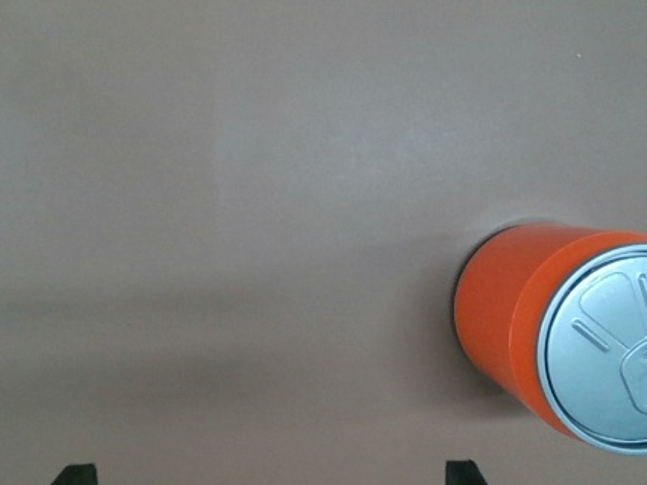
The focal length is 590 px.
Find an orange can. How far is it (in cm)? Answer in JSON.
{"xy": [609, 330], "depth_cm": 45.2}
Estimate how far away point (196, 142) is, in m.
0.611
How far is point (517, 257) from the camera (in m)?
0.536
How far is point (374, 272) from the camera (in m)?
0.633
